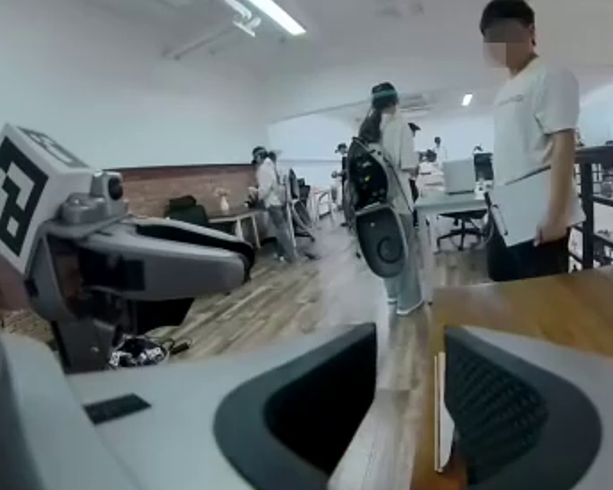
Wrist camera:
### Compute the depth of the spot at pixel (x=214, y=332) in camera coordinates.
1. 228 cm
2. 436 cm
1.

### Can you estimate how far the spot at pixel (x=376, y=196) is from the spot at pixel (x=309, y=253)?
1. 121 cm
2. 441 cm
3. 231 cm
3.

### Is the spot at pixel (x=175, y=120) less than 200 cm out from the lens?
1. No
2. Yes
1.

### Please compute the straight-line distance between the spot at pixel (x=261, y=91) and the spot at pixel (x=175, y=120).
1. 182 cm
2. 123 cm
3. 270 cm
1.

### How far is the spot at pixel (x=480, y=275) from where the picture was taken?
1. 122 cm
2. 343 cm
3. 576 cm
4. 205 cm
4.

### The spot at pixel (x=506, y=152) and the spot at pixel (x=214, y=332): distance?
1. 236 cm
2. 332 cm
1.

